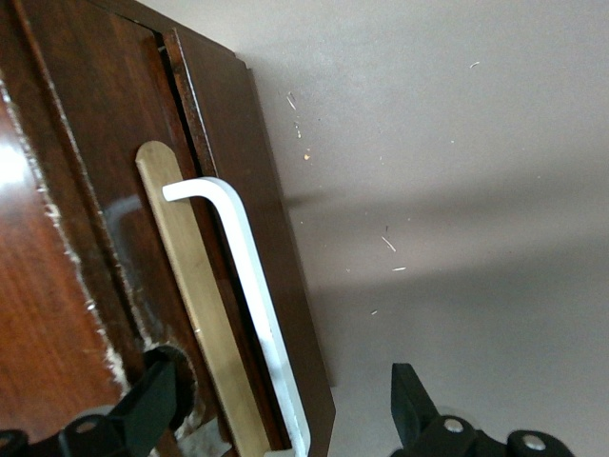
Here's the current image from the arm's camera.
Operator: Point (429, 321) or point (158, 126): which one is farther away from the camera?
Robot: Point (429, 321)
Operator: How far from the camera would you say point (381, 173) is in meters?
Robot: 0.296 metres
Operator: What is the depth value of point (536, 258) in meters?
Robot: 0.289 metres
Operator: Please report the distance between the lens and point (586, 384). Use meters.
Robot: 0.307 metres
